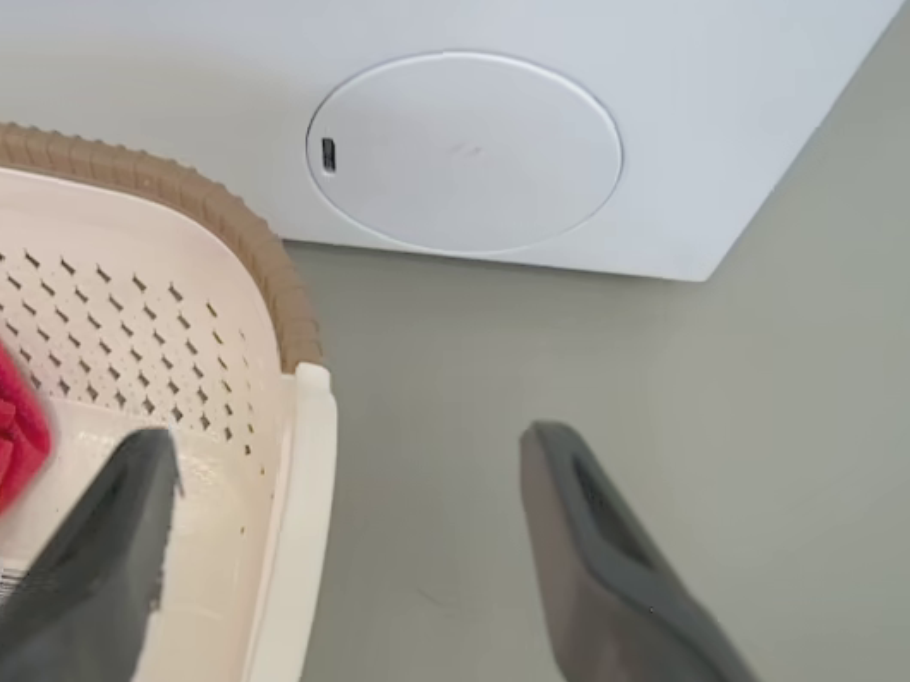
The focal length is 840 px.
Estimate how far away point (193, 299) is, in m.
0.25
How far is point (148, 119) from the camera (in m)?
0.28
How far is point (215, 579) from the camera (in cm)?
30.5
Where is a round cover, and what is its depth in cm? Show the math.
Position in the image: (462, 152)
Opposite edges: (308, 153), (624, 153)
Size in pixels = 624 - 308 = 316 px
Real size ≈ 10.4 cm
Distance from the camera = focal length · real size / size in pixels = 840 · 10.4 / 316 = 27.6 cm
